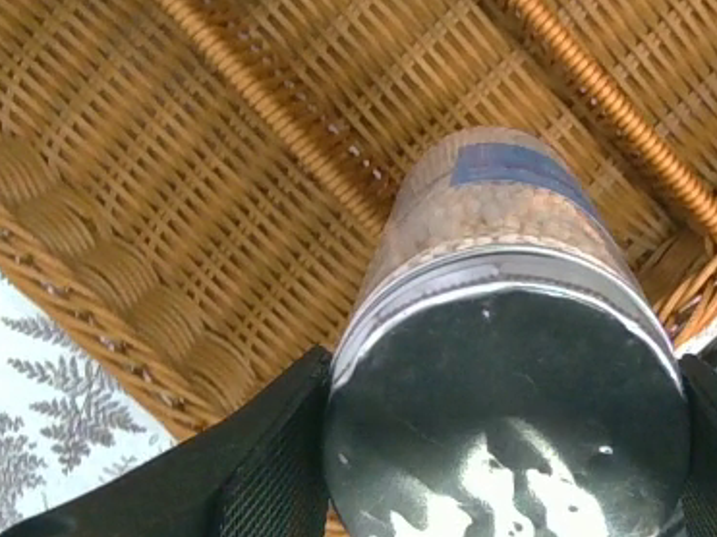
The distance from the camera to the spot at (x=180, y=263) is 35.3 cm.
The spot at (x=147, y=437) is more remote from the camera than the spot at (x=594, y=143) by 5.9 cm.
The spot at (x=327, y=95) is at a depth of 33.2 cm.
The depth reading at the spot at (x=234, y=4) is 32.6 cm.
